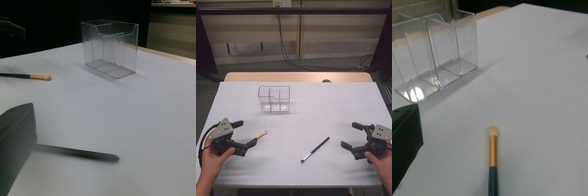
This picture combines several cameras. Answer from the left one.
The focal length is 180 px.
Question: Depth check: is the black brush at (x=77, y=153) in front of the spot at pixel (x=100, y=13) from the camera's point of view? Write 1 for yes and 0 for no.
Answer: 1

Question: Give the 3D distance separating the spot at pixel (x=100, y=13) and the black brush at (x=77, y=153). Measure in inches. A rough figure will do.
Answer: 36

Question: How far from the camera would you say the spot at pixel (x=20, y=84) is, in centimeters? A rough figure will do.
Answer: 37

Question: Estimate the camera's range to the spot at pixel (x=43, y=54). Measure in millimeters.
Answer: 555

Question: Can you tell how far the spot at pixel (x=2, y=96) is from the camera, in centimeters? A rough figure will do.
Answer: 33

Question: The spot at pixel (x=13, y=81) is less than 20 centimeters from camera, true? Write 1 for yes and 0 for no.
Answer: 0

